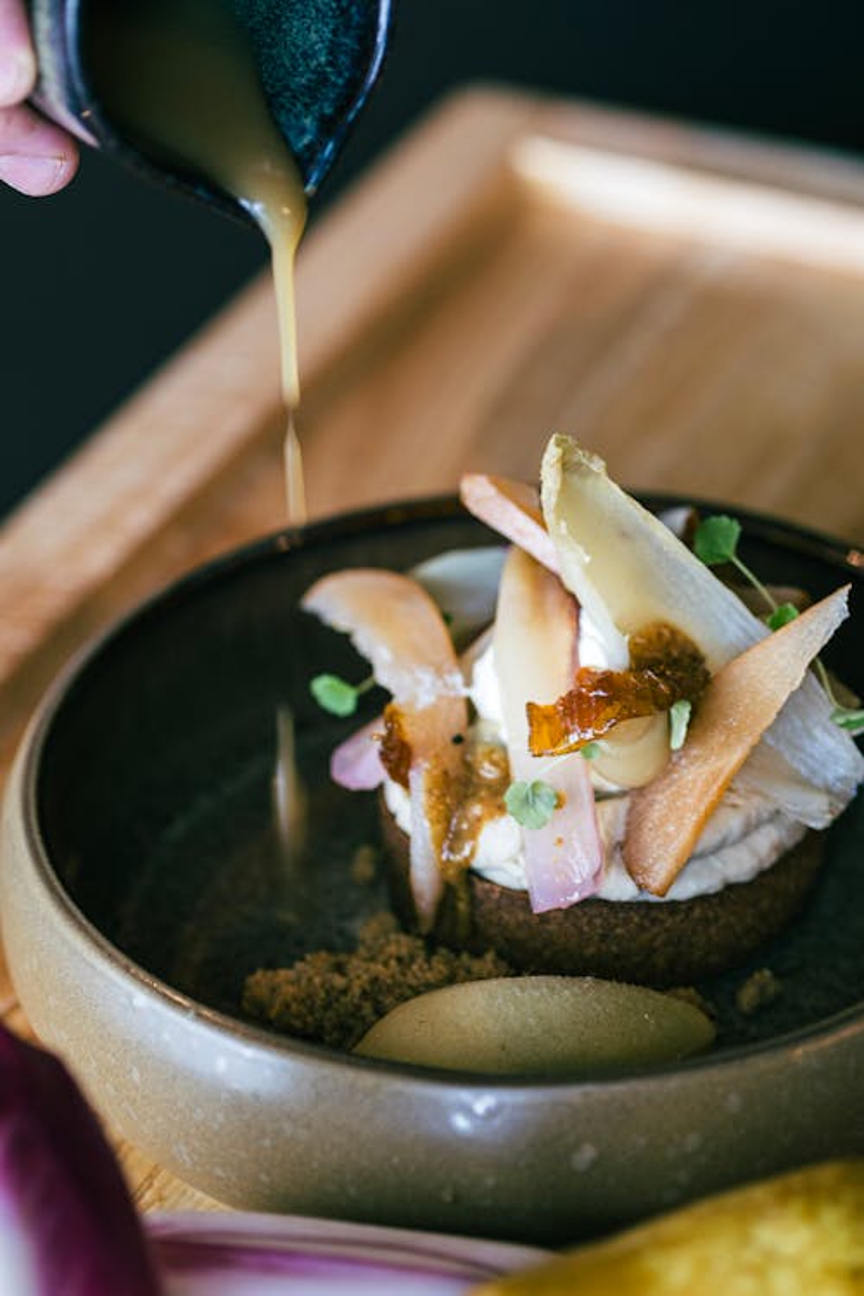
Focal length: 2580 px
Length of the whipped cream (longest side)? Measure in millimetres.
72 millimetres

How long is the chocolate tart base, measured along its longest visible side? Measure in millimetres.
72 millimetres

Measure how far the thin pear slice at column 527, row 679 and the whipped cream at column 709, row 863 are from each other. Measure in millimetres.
47 millimetres

